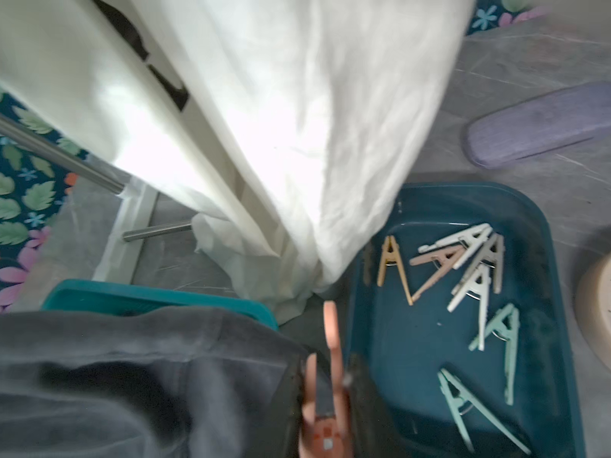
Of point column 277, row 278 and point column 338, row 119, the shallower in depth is point column 338, row 119.
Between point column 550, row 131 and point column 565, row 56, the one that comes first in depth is point column 550, row 131.
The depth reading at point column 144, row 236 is 49 cm.
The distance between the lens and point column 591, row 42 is 31 cm.
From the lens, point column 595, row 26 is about 32 cm away.
